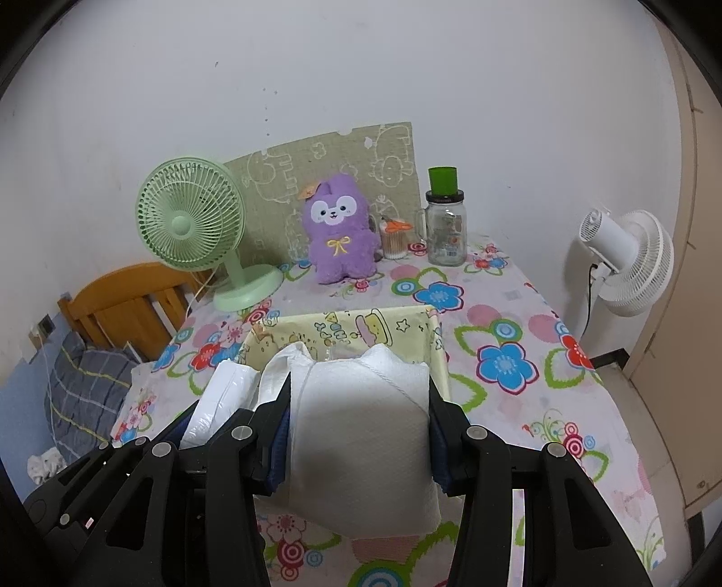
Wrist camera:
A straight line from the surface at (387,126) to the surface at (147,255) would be 72 cm long.
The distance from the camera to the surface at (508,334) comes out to 34 cm.
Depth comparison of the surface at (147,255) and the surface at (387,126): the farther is the surface at (147,255).
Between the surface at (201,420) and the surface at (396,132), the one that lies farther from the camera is the surface at (396,132).
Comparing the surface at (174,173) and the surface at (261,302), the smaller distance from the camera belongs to the surface at (174,173).
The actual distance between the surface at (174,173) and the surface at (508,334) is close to 56 cm.
